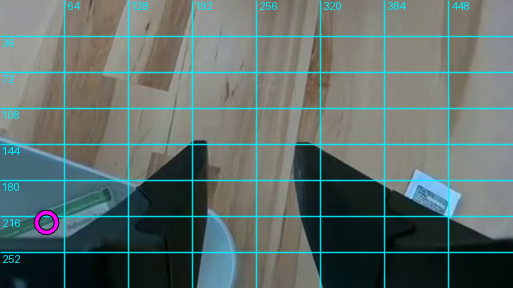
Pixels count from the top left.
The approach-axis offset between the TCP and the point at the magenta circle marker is 8.0 centimetres.
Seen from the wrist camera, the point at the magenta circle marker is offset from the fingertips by 11.1 centimetres left.
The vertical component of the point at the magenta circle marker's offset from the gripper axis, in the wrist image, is 8.5 centimetres down.
